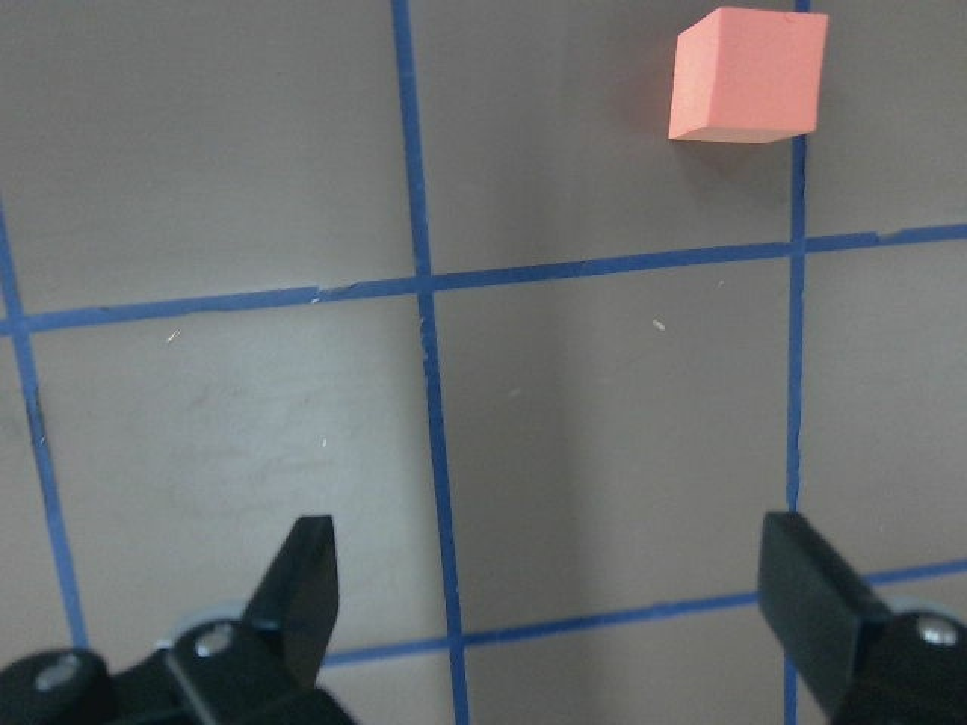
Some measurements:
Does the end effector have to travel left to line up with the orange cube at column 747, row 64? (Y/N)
N

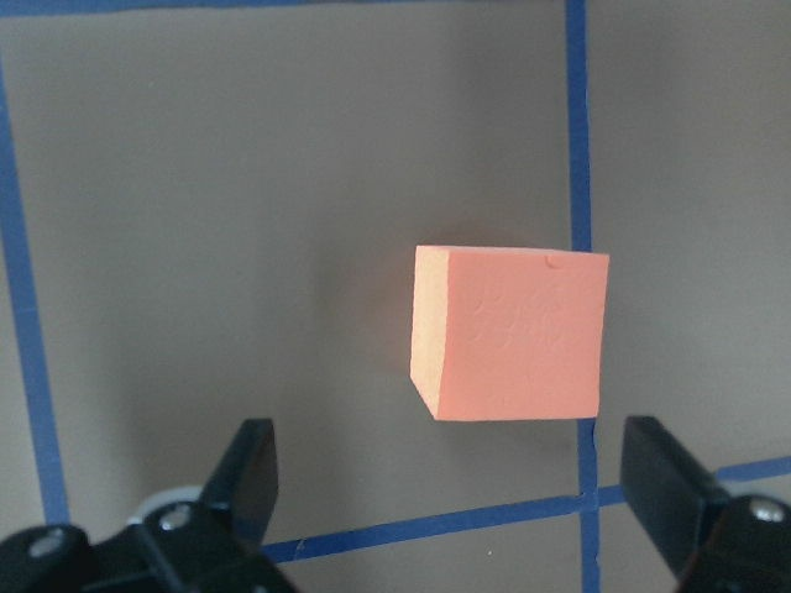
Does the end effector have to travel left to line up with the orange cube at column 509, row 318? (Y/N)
N

